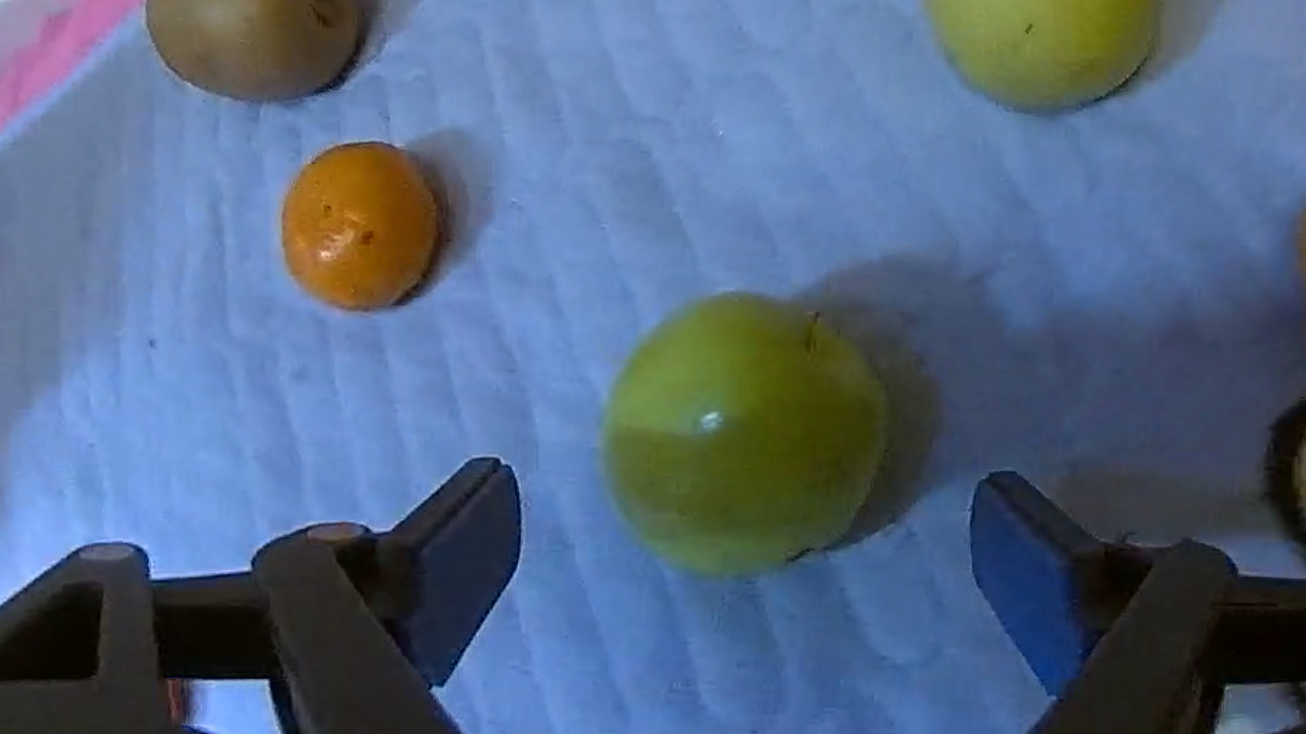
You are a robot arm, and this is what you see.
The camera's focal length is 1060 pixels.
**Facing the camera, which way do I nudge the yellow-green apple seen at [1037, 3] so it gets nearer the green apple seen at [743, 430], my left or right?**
Right.

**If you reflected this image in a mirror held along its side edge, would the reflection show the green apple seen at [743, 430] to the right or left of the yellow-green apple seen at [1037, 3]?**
Right.

